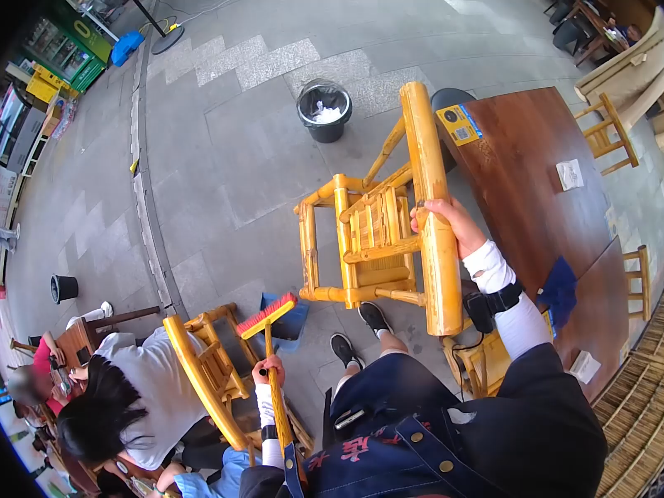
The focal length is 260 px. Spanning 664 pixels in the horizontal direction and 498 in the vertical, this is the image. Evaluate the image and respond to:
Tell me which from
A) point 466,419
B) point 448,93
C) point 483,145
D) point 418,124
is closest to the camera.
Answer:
point 466,419

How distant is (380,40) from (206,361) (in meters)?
2.118

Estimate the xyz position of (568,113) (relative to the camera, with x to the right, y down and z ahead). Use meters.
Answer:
(0.941, -0.562, 0.583)

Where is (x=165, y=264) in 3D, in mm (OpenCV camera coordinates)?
(-1082, 95, 1398)

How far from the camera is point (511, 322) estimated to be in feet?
1.040

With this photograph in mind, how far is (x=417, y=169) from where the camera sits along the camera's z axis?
38.7 cm

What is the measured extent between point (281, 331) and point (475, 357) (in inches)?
36.85

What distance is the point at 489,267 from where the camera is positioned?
0.331m

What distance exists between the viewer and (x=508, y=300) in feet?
1.044

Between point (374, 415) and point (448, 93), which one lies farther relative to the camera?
point (448, 93)

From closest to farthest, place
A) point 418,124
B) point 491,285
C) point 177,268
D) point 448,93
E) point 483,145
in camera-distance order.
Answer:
1. point 491,285
2. point 418,124
3. point 483,145
4. point 448,93
5. point 177,268

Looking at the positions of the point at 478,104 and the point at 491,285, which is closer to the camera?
the point at 491,285

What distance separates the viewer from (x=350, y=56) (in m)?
1.404

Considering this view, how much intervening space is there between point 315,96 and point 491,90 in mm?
1357

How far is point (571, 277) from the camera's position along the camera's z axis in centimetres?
56.5

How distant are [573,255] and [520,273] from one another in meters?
0.286

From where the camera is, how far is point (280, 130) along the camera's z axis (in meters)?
1.415

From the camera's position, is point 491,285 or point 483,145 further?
point 483,145

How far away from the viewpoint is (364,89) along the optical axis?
4.605 feet

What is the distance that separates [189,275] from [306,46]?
1751 millimetres

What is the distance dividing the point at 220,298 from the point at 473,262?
4.608 ft

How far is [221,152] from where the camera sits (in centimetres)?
141.5

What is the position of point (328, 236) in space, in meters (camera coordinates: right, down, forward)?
(-0.022, -0.075, 1.530)
